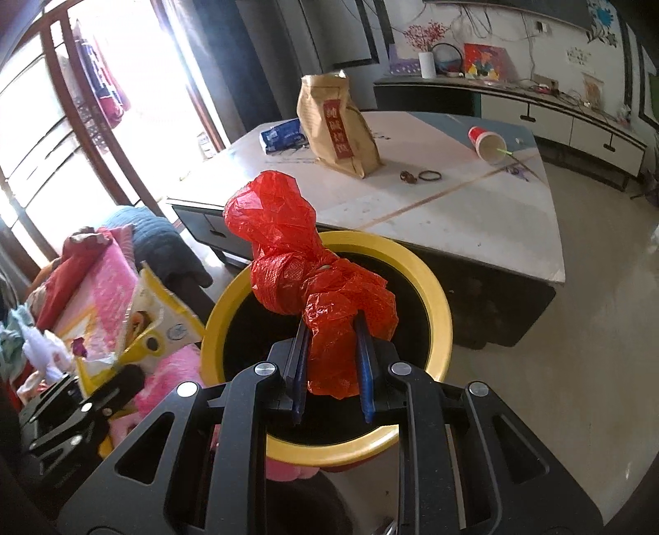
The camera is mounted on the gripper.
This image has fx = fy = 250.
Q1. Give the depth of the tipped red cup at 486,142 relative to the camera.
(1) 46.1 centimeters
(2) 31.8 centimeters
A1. 1

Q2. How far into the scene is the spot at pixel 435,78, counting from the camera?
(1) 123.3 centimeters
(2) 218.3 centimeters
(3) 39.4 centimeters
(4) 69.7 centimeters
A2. 1

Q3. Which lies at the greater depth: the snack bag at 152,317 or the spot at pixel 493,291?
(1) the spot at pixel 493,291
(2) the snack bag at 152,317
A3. 1

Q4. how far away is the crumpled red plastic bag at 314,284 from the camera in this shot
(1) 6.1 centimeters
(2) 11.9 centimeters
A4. 2

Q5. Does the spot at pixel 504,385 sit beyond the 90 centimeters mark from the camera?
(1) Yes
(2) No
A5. 2

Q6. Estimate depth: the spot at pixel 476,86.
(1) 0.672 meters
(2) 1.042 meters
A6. 2

